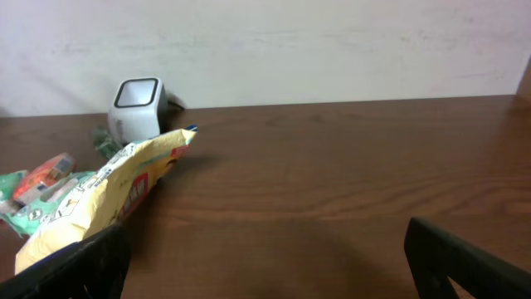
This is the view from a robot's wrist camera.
Of the gripper's right or left sides in the wrist camera view, which one has the teal wipes packet at (25, 220)? left
Going left to right through the image, is the teal wipes packet at (25, 220) the first of the teal wipes packet at (25, 220) and the yellowish packet at (105, 196) you would count? yes
Suppose a check flags an error unless the yellowish packet at (105, 196) sits left of the gripper from the camera's view. Would the check pass? yes
